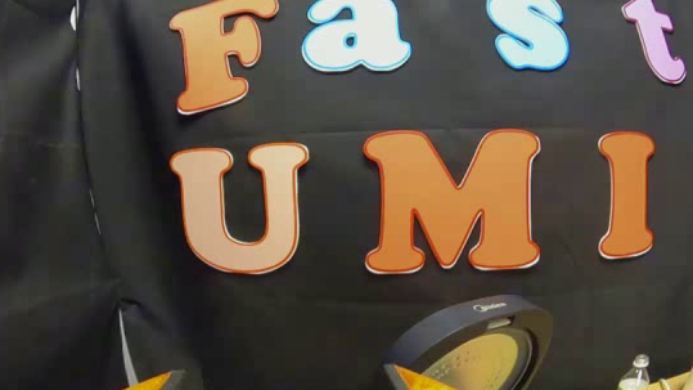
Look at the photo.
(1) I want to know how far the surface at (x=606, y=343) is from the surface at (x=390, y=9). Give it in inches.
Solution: Between the surface at (x=606, y=343) and the surface at (x=390, y=9), the distance is 38.5in.
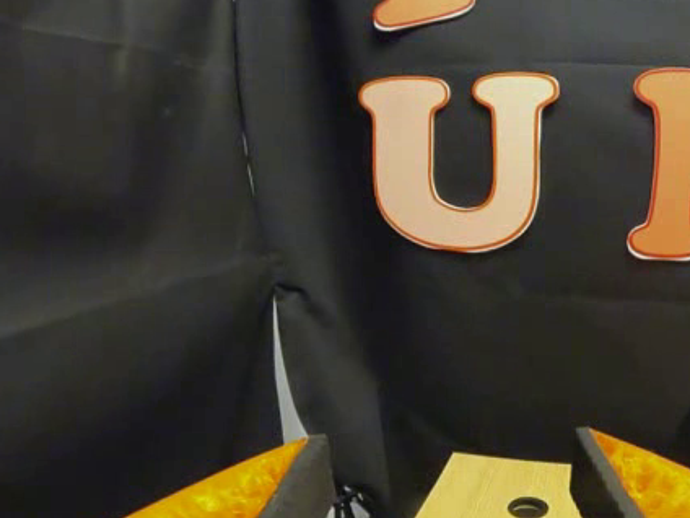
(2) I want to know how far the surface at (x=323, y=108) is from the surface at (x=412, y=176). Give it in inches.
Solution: Between the surface at (x=323, y=108) and the surface at (x=412, y=176), the distance is 9.4in.
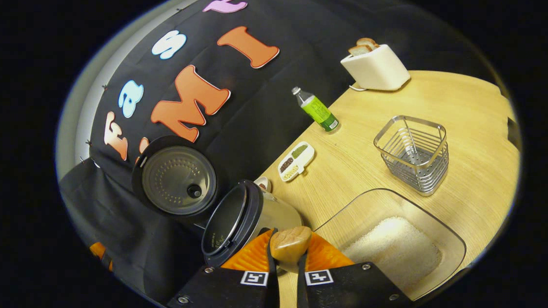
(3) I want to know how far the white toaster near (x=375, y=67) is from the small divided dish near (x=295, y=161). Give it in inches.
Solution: Between the white toaster near (x=375, y=67) and the small divided dish near (x=295, y=161), the distance is 17.6in.
